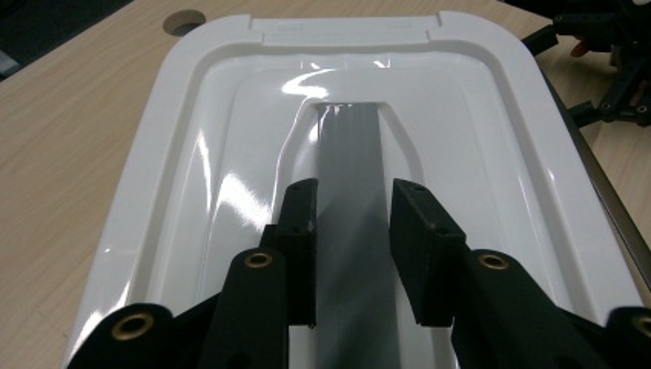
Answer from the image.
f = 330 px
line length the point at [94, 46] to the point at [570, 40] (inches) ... 21.1
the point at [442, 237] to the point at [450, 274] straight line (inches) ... 0.4
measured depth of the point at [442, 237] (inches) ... 2.9
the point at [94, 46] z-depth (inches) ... 15.0
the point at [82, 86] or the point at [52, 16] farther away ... point at [52, 16]
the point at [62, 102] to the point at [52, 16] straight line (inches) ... 65.4
